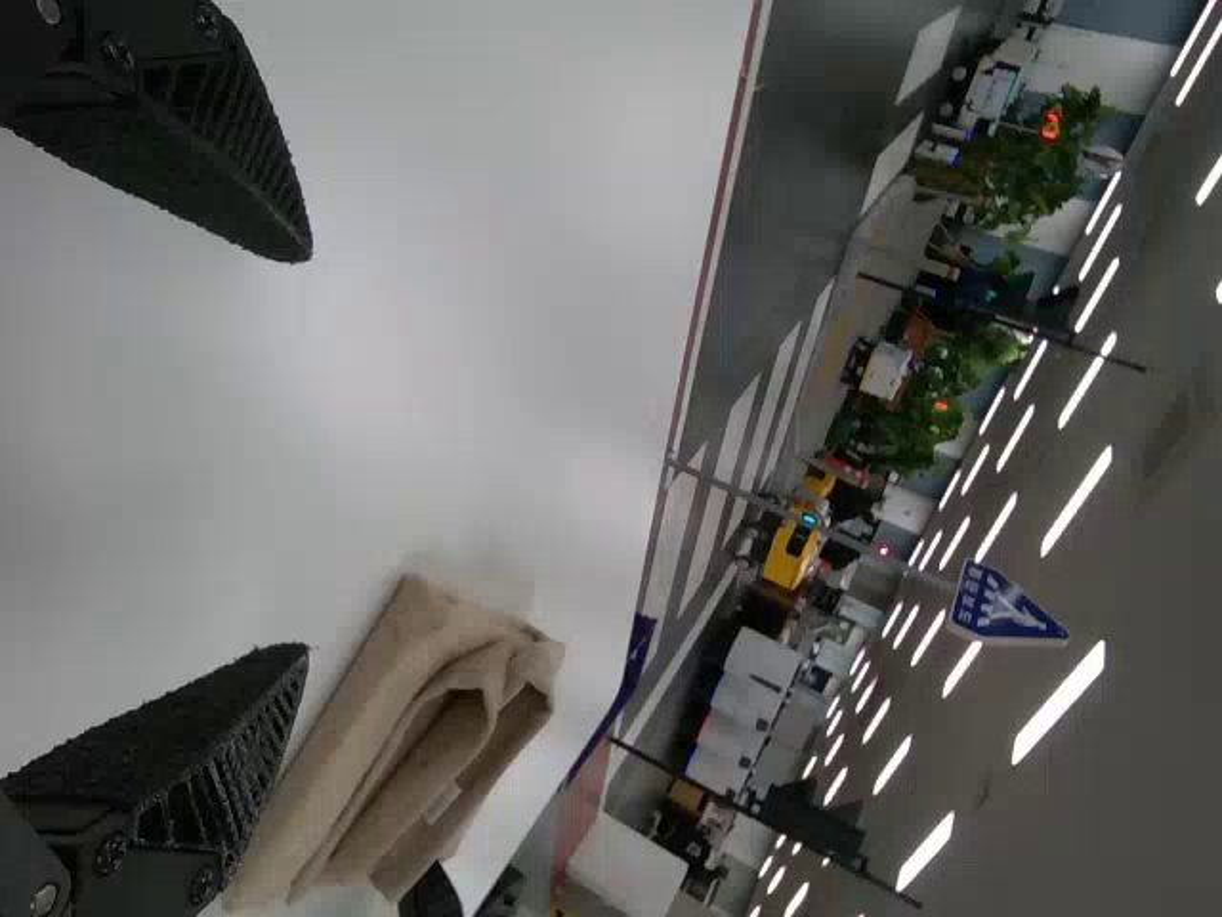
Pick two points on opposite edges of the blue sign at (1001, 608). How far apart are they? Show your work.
Physical size ≈ 48.4 cm
Edge pixels: (957, 596), (1058, 625)
Size in the image = √((1058 − 957)² + (625 − 596)²) = 105 px
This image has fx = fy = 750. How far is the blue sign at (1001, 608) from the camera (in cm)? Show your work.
Depth = focal length × physical size ÷ size in the image = 750 × 48.4 ÷ 105 = 345.7 cm
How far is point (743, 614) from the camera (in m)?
9.351
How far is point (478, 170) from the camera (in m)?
0.333
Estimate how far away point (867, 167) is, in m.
5.680
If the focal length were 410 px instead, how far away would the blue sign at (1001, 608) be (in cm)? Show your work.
Depth = focal length × physical size ÷ size in the image = 410 × 48.4 ÷ 105 = 189.0 cm
